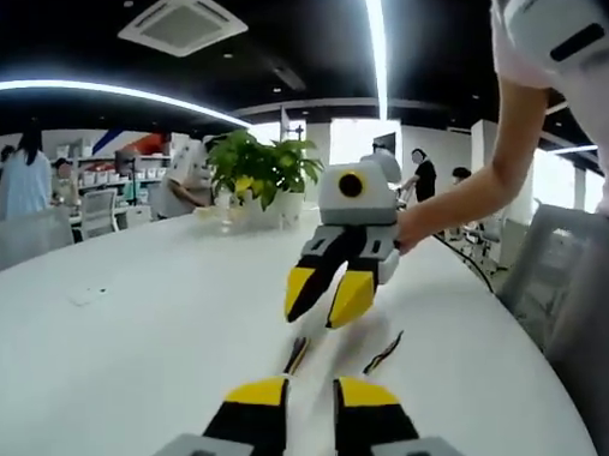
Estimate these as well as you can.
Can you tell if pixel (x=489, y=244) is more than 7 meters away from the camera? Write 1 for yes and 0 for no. 0
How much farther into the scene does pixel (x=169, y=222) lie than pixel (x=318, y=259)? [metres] roughly 0.81 meters
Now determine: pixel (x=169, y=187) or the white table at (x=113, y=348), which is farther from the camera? pixel (x=169, y=187)
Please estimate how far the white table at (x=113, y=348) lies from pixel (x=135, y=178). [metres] roughly 4.19 meters
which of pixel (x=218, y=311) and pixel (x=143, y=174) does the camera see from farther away pixel (x=143, y=174)
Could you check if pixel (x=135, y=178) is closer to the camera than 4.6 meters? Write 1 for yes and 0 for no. 1
